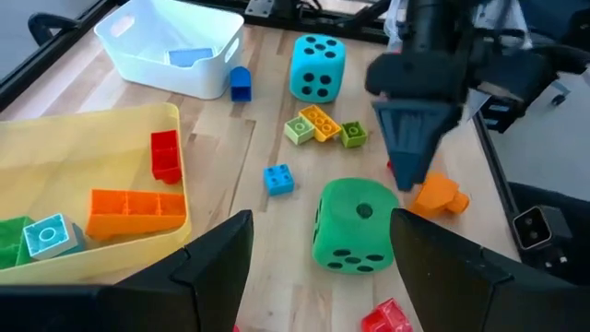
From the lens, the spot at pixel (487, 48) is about 24 cm away.
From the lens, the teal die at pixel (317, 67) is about 45 cm away.
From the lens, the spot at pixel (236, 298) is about 8 cm away.
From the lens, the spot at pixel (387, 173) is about 43 cm away.
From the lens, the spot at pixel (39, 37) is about 53 cm away.
